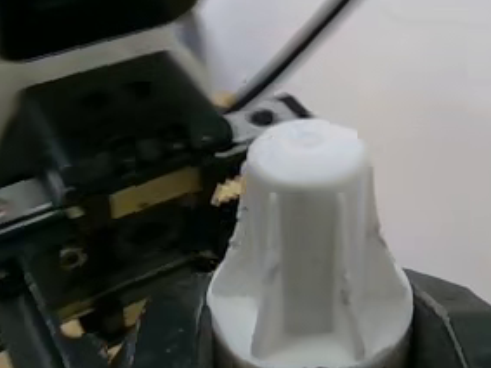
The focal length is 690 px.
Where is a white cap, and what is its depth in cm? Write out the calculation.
Location: (309, 295)
Opposite edges: (209, 295), (412, 295)
Size in the image = 412 - 209 = 203 px
Physical size ≈ 2.5 cm
Distance = focal length · physical size / size in the image = 690 · 2.5 / 203 = 8.5 cm
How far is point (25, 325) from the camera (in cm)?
13.1
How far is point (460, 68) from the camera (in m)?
0.324
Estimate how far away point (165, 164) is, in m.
0.137
